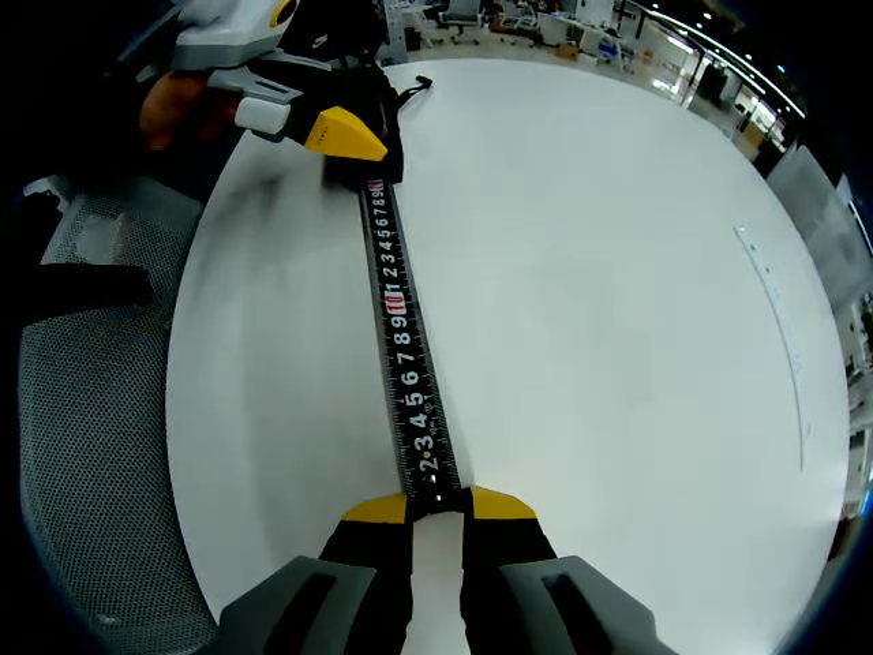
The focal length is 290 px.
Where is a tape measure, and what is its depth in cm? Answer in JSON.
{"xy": [423, 444], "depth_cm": 11.4}
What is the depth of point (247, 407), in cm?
14.4
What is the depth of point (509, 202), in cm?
17.5
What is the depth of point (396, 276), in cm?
14.3
